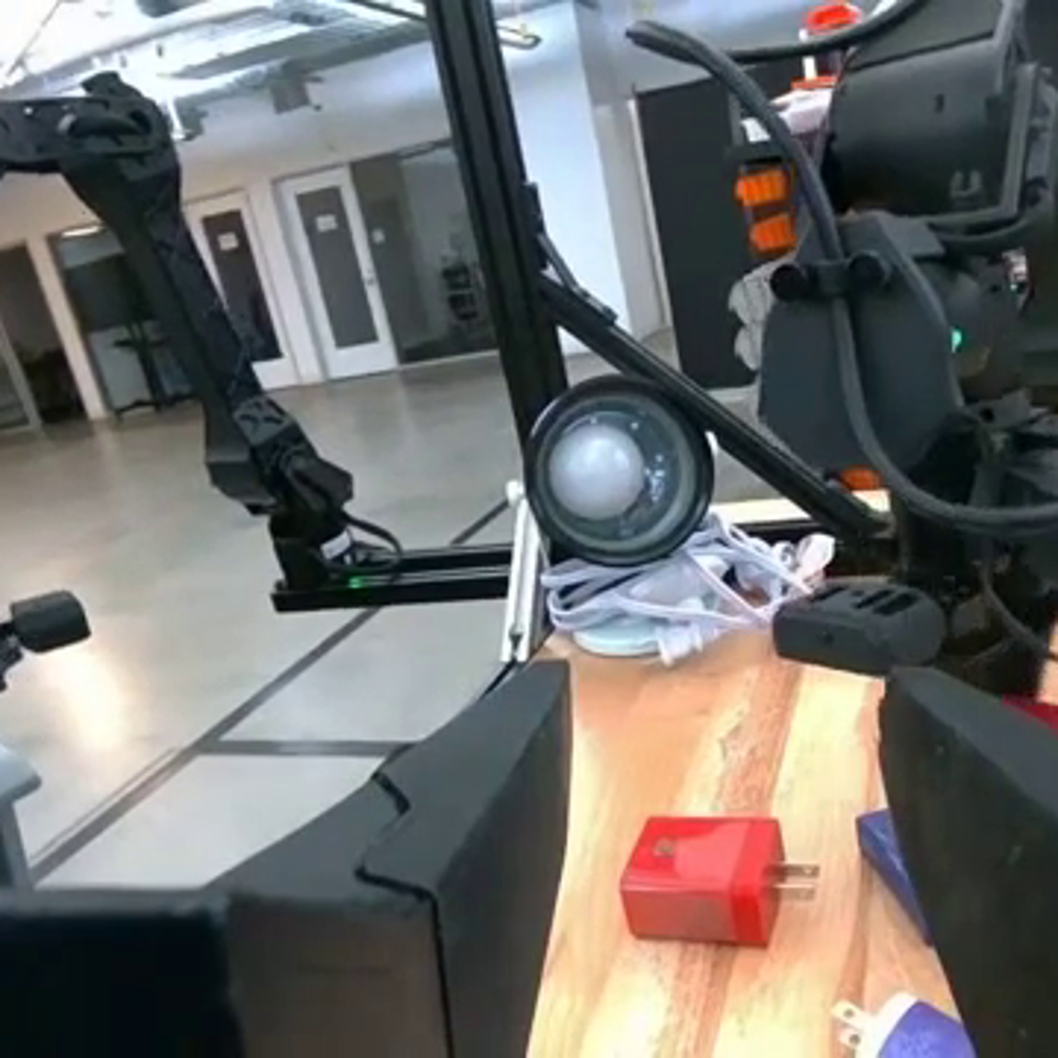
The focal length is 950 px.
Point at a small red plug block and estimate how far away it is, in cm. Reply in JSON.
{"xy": [706, 880], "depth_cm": 35.8}
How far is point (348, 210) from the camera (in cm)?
522.5
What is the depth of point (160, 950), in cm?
3.5
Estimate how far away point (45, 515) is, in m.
5.09
